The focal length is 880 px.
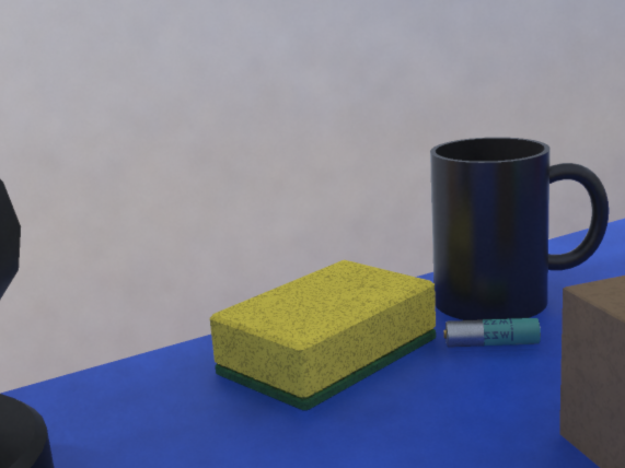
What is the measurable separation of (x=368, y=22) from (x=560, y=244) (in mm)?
370

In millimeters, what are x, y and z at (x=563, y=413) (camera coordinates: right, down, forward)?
(110, 79, 385)

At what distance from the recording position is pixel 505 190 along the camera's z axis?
48.9 centimetres

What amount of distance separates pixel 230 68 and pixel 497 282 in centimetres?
42.6

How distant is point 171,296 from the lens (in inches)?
34.03

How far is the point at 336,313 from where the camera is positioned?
453 millimetres

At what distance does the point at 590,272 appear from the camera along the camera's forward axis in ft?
1.905

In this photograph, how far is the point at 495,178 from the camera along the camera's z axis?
1.600ft

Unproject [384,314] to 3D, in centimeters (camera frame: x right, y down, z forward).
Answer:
(3.8, 4.2, 45.9)

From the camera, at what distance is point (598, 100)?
43.19 inches

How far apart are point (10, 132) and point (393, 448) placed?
502 mm

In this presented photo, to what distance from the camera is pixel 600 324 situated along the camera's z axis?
1.141 ft

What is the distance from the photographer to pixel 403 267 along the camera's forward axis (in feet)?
3.288

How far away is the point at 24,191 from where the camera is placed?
0.770m

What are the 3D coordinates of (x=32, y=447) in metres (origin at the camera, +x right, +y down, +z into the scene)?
(-0.110, 0.084, 0.346)

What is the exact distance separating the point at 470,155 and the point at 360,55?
388 millimetres
